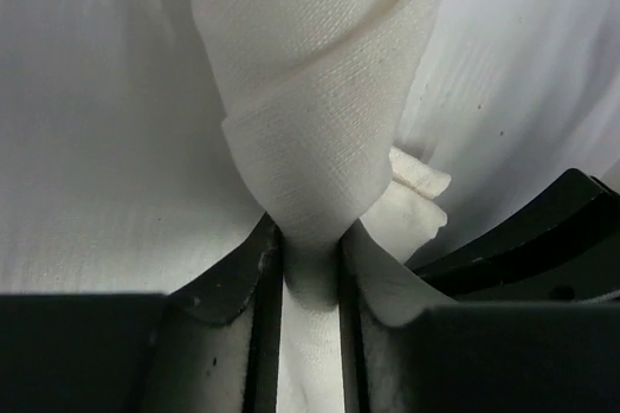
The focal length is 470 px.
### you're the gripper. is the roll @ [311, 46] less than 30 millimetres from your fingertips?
nope

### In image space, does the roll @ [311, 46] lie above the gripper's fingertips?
yep

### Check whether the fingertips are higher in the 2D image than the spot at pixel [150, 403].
yep

